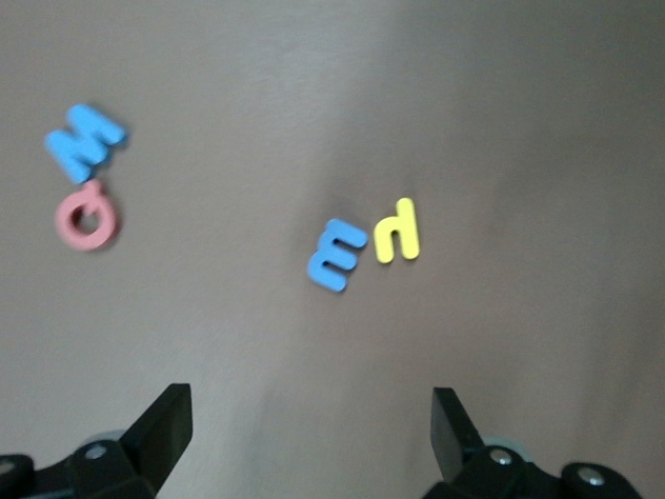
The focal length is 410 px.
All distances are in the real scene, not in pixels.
The distance from the spot at pixel <279, 43> to the spot at pixel <21, 228> is 18.4 cm.
Seen from the camera, the spot at pixel <158, 303> lies at a depth of 23.9 cm.
The image puts the spot at pixel <21, 228> at a depth of 23.9 cm.
The 3D distance between the spot at pixel <525, 362> and the spot at pixel <259, 428> comes to 16.2 cm.
The z-distance from the camera to the spot at pixel <607, 272> is 22.8 cm.
